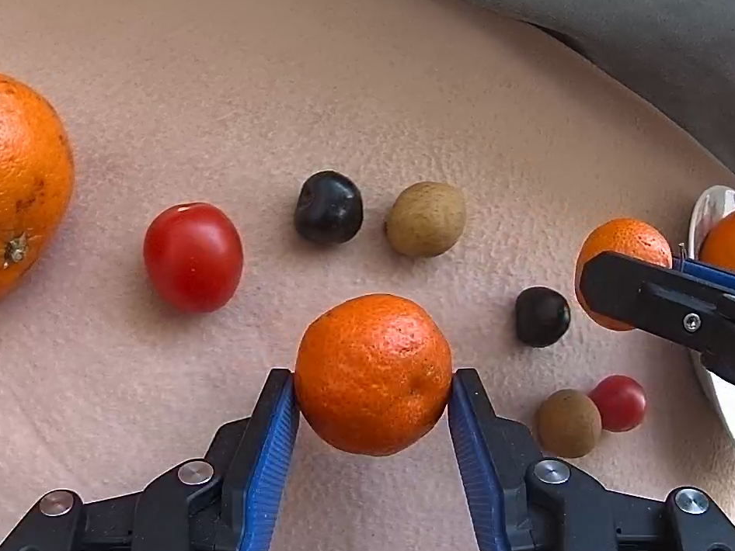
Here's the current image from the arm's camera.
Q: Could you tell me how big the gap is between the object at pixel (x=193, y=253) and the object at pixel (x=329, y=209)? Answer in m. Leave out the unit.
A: 0.024
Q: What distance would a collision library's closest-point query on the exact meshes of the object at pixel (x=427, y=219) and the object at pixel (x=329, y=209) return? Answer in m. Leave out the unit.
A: 0.011
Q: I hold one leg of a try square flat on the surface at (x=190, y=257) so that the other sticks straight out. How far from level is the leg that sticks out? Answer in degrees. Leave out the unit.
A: 67
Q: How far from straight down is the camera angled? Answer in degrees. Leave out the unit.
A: 26
